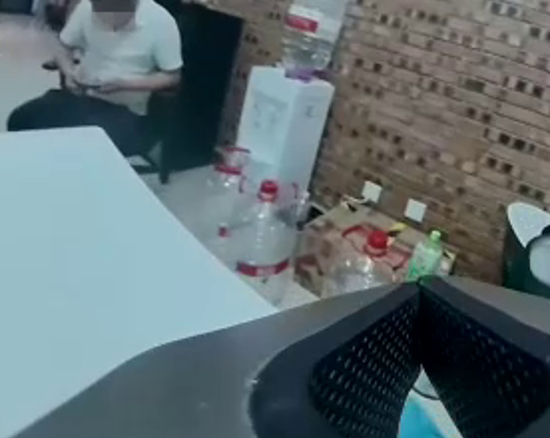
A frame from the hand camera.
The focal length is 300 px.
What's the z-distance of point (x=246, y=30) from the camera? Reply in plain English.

5.8 feet from the camera.

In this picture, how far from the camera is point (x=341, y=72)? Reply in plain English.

That's 4.5 feet.

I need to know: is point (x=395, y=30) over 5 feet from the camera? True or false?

false

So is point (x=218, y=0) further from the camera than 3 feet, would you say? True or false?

true

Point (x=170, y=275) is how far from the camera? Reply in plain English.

Roughly 1.2 feet from the viewpoint.

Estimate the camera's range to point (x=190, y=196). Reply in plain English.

6.3 feet, roughly.

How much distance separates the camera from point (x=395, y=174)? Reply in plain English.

That's 4.4 feet.

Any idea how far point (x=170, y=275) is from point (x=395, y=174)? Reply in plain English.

I get 4.0 feet.

